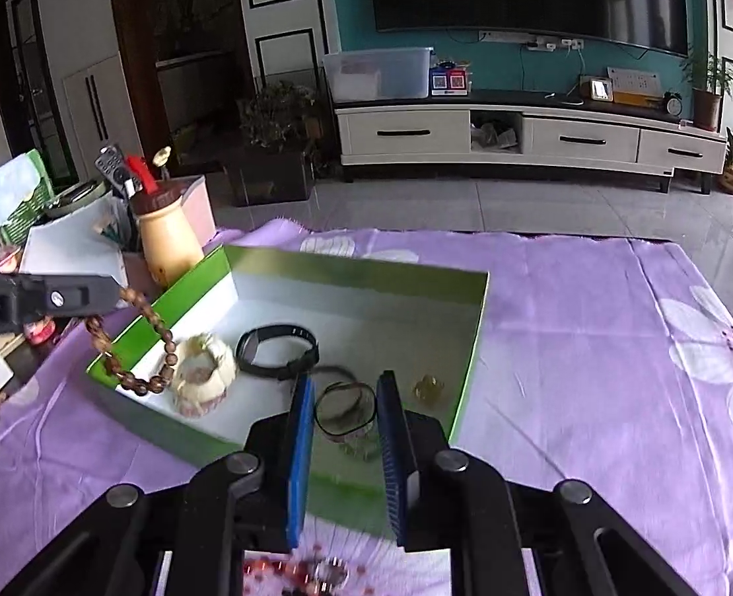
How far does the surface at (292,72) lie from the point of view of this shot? Estimated at 1.88 m.
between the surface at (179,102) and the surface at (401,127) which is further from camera The surface at (179,102) is further.
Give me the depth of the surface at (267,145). Around 1.84 m.
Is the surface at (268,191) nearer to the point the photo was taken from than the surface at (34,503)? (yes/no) No.
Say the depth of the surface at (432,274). I'd say 0.34 m.
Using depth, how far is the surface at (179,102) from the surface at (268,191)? About 1.77 m.
